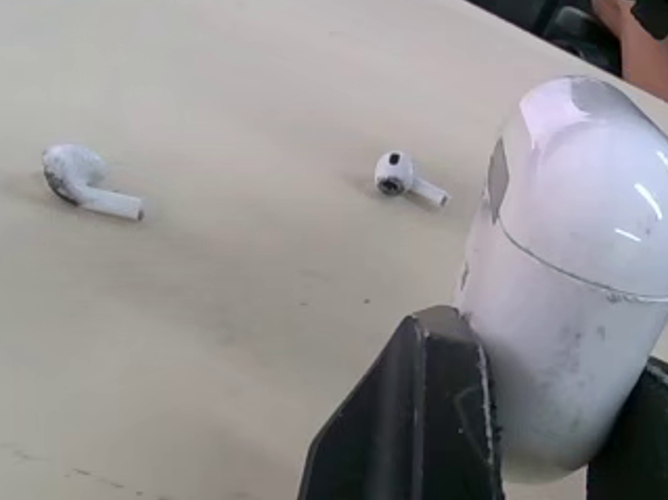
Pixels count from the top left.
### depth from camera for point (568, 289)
It's roughly 7.5cm from the lens.

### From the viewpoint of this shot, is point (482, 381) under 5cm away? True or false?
false

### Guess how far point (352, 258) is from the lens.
Roughly 26.5cm.

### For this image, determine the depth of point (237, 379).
20.4cm or so.

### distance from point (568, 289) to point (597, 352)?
My estimate is 0.7cm.

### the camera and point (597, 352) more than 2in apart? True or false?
true

